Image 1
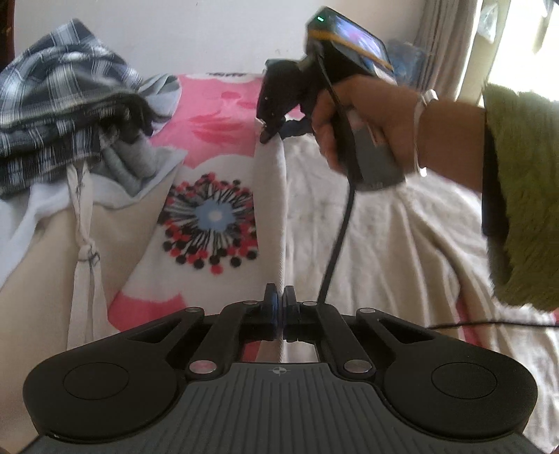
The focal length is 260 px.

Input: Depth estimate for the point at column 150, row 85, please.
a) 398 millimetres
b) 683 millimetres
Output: a
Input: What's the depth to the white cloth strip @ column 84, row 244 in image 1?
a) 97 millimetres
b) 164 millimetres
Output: b
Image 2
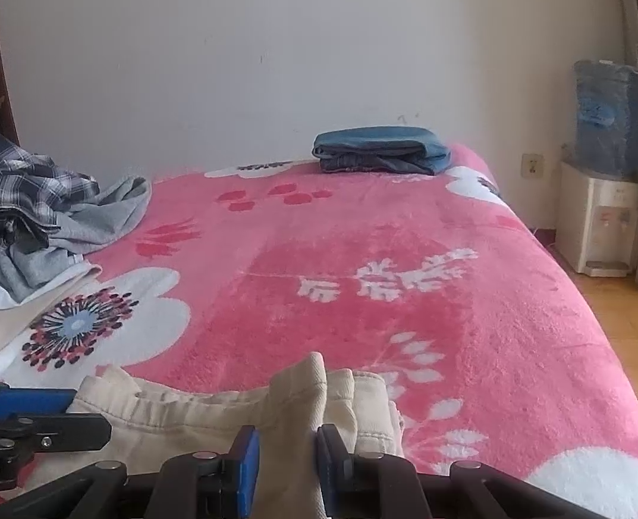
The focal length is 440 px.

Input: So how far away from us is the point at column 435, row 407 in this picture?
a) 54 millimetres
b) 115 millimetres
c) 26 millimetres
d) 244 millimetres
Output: d
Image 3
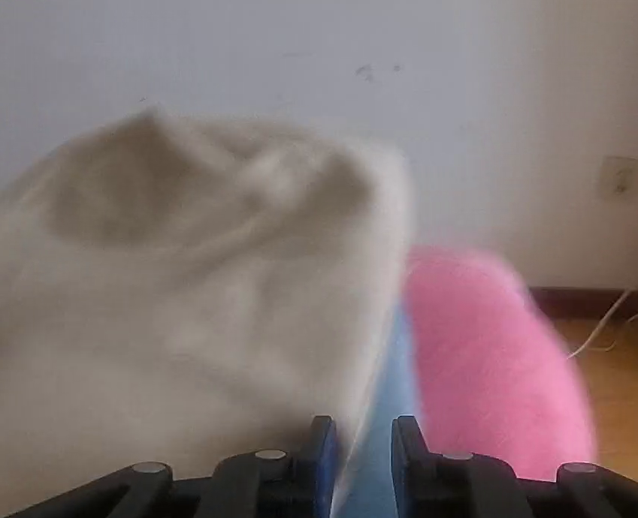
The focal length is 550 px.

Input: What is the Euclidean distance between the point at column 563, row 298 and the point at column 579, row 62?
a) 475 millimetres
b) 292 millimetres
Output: a
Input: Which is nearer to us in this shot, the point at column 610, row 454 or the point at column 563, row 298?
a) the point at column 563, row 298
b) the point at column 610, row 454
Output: b
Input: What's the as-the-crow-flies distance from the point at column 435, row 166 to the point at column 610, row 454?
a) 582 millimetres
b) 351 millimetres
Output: a
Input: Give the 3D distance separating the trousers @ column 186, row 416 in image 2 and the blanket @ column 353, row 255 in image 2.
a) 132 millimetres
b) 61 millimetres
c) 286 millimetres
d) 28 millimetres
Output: c
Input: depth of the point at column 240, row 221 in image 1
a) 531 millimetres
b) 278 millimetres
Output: b
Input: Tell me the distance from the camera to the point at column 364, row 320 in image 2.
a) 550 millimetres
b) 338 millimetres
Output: b
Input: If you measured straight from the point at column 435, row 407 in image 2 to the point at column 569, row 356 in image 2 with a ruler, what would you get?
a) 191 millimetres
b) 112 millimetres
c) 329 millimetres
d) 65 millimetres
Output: b
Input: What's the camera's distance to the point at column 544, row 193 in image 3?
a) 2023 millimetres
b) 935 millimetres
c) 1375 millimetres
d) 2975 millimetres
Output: b
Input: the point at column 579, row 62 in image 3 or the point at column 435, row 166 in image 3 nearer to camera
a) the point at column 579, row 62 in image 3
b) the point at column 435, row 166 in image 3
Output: a
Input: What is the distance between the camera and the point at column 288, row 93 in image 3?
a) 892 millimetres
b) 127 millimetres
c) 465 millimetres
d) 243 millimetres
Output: a
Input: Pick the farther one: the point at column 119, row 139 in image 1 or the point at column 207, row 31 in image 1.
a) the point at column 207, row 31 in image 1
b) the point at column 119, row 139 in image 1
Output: a
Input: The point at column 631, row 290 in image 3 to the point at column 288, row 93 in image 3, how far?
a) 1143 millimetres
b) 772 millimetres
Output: b
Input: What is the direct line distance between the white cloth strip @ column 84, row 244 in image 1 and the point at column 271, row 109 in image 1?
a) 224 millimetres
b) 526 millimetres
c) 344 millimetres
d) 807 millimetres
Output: a
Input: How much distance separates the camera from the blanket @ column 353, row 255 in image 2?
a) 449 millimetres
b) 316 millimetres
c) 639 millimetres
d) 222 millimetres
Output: a
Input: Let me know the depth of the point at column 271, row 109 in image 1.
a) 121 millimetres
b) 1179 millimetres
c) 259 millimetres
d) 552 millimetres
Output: c
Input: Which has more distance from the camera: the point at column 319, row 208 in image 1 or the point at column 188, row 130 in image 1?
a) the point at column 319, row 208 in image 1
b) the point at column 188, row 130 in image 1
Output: b
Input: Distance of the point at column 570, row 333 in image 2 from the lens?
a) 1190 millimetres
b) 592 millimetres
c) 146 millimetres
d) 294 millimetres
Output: d
